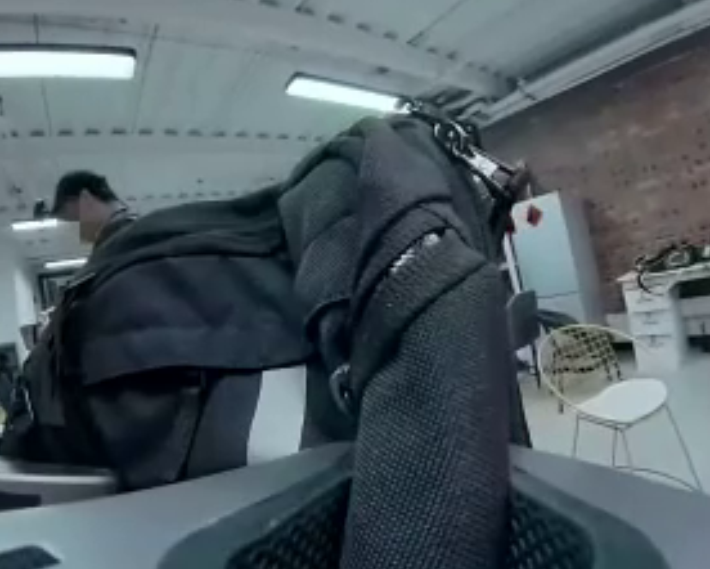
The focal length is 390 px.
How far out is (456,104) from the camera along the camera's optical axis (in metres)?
3.688

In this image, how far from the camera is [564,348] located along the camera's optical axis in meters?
2.555

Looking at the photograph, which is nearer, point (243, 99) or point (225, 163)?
point (243, 99)

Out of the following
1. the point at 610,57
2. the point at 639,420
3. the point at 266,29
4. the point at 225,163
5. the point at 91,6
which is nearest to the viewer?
the point at 639,420

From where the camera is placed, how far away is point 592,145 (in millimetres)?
2989

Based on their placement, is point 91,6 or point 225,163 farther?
point 225,163

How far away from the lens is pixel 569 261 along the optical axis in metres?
2.811

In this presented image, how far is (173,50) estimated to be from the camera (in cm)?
234.1

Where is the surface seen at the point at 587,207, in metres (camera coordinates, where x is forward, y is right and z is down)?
(3.149, 2.151, -0.707)

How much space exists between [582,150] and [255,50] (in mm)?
2927

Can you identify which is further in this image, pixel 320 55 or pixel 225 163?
pixel 225 163

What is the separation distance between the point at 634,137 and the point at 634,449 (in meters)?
2.594

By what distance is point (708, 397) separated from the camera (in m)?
1.715

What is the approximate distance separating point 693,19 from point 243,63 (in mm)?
3472

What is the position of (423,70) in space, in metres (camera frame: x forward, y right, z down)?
(2.819, 0.510, -1.721)

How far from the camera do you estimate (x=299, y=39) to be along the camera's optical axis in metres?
2.228

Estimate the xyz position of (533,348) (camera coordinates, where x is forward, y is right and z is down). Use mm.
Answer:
(3040, 1492, 566)

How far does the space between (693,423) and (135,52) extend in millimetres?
3651

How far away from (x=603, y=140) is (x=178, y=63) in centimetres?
356.5

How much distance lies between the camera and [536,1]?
2.215 metres

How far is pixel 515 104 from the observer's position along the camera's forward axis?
3295mm

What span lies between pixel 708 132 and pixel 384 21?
2.700 m

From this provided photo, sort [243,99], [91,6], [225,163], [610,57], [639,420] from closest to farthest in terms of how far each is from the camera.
[639,420] < [91,6] < [610,57] < [243,99] < [225,163]
